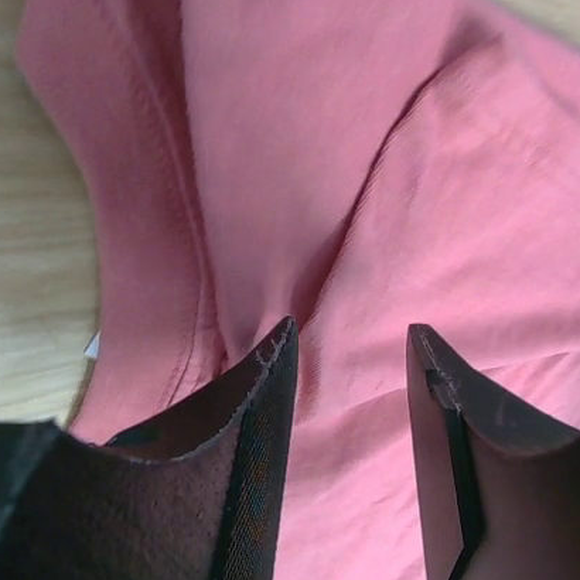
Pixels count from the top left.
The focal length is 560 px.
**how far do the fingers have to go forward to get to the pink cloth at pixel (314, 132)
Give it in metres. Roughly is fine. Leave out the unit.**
0.04

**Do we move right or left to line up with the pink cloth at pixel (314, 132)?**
left

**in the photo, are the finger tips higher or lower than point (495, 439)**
higher

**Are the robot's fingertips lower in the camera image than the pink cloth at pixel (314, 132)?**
yes

